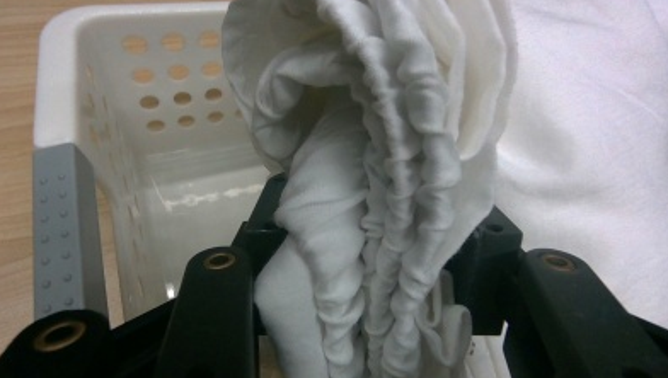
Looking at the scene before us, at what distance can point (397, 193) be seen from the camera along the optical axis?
6.6 centimetres

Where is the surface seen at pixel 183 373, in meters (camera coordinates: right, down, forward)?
(-0.020, 0.024, 0.048)

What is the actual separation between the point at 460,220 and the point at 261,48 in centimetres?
5.8

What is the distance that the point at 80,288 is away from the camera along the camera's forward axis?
87 millimetres

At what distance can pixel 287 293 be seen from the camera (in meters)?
0.072

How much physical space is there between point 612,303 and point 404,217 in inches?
1.43

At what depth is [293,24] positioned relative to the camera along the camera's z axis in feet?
0.259

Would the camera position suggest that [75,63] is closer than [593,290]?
No

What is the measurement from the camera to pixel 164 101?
17.8cm

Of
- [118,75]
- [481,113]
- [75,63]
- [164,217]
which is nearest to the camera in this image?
[481,113]

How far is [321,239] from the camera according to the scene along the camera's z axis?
0.074 metres

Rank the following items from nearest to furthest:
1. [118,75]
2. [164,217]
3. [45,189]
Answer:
[45,189]
[118,75]
[164,217]

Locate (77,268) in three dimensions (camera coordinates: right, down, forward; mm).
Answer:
(-62, 19, 89)

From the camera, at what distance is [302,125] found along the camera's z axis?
93mm

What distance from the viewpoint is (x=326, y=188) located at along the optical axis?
0.252 ft

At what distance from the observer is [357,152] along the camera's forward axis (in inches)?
3.07

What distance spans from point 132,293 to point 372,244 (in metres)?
0.098

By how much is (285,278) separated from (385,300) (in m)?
0.022

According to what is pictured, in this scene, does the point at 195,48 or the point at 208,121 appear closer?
the point at 195,48

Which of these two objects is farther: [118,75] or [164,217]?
[164,217]

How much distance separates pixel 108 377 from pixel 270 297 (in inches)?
1.12

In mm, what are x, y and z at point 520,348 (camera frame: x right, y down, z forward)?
(34, 29, 67)

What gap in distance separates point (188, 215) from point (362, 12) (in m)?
0.157
